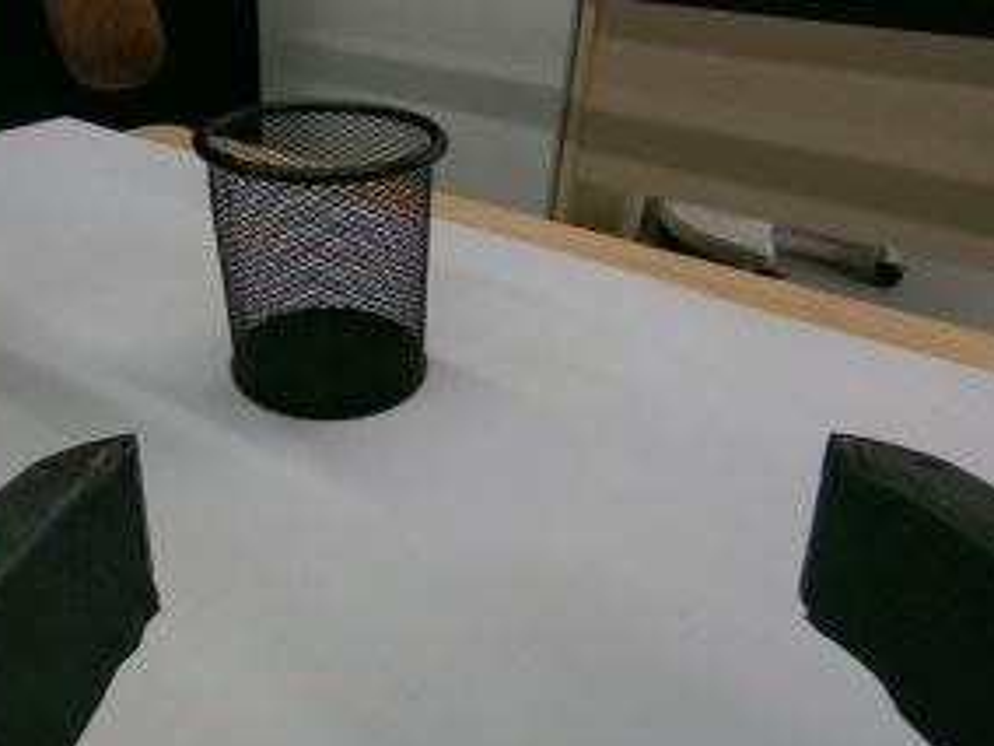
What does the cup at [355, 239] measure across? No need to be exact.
My estimate is 7 centimeters.

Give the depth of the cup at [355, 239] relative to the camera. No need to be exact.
Roughly 26 centimeters.

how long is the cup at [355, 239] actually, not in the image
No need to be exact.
13 centimeters end to end.

